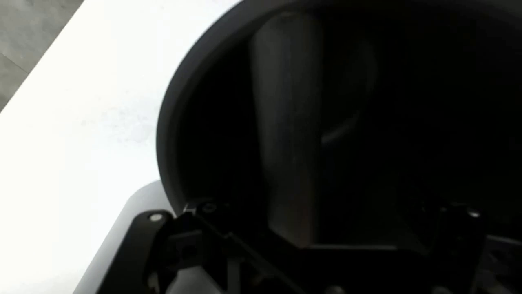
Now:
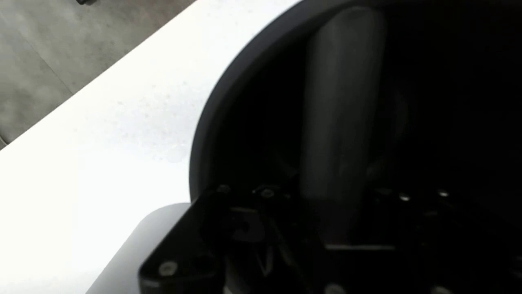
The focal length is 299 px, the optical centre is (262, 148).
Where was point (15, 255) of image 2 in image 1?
[15, 256]
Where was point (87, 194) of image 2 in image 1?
[65, 187]
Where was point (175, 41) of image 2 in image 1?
[106, 11]
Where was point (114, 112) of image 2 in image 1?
[66, 100]
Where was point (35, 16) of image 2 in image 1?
out of view
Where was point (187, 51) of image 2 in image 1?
[122, 20]
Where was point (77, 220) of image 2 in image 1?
[64, 214]
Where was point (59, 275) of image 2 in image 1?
[64, 266]
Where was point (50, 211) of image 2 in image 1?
[34, 210]
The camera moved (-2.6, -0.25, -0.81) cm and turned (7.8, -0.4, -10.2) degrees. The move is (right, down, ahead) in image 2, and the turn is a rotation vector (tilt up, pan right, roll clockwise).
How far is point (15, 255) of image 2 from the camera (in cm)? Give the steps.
In image 1: (15, 256)
Lens distortion: small
With the camera's turn undone = (15, 256) rotated by (-7.8, 0.4, 10.2) degrees = (-13, 255)
Disparity in x = -13 - 15 = -28 px
Pixels from centre = -13 - 262 = -275 px
Depth = (focal length × move right - pixels from centre × move ahead) / disparity = (299 × (-2.6) - (-275) × (-0.81)) / (-28) = (-777.4 - 222.75) / (-28) = -1000.15 / (-28) = 35.7 cm
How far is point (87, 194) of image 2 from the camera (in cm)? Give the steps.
In image 1: (65, 187)
Lens distortion: small
With the camera's turn undone = (65, 187) rotated by (-7.8, 0.4, 10.2) degrees = (57, 193)
Disparity in x = 57 - 87 = -30 px
Pixels from centre = 57 - 262 = -205 px
Depth = (focal length × move right - pixels from centre × move ahead) / disparity = (299 × (-2.6) - (-205) × (-0.81)) / (-30) = (-777.4 - 166.05) / (-30) = -943.45 / (-30) = 31.4 cm
